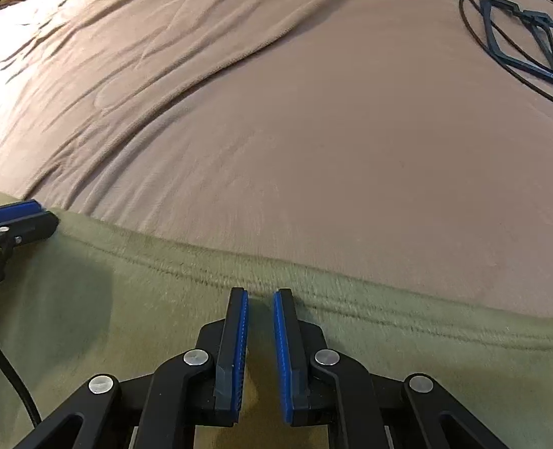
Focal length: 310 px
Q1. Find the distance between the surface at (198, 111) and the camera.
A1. Depth: 19.2 cm.

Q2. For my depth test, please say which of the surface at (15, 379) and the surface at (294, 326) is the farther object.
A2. The surface at (15, 379) lies farther out.

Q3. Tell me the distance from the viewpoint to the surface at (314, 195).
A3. 15.1 cm or so.

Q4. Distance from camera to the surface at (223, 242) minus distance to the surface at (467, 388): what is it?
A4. Around 4.3 cm deeper.

